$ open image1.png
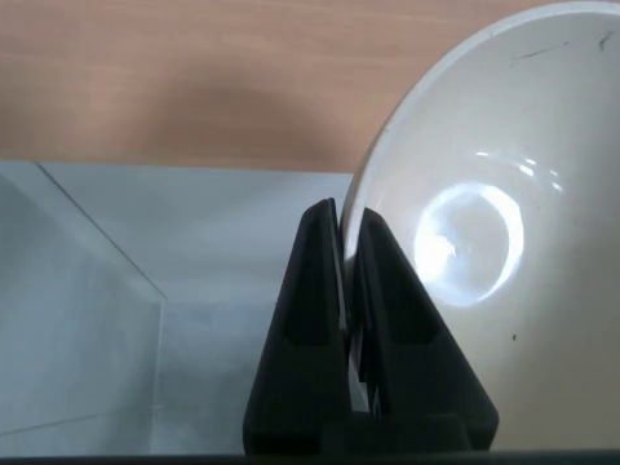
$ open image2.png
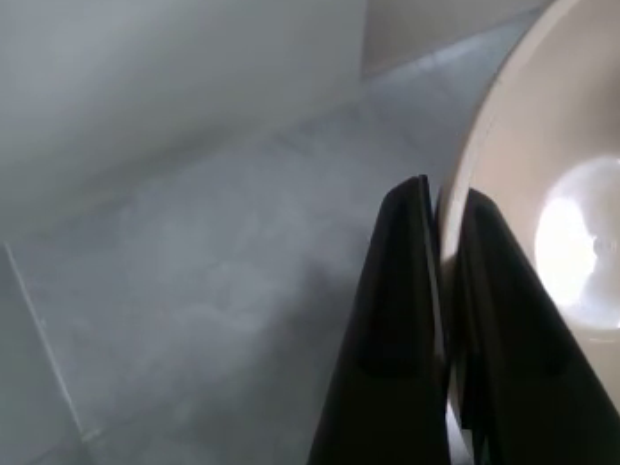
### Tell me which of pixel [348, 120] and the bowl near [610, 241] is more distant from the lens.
pixel [348, 120]

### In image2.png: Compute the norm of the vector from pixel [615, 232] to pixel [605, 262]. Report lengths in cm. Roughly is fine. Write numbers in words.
one centimetre

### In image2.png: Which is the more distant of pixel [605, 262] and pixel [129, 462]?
pixel [129, 462]

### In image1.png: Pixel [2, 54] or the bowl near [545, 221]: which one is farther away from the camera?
pixel [2, 54]

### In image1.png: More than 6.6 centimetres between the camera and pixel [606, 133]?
yes

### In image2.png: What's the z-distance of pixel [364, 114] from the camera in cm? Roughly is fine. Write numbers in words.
sixty-nine centimetres

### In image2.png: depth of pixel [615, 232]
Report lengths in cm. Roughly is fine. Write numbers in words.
sixteen centimetres

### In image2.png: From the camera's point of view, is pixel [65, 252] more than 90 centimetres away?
no

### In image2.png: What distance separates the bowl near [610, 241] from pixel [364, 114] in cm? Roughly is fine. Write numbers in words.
fifty-five centimetres

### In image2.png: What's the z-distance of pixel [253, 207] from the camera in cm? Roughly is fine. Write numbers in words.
sixty-nine centimetres

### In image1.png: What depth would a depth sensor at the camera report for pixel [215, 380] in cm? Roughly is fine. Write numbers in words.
ninety-one centimetres

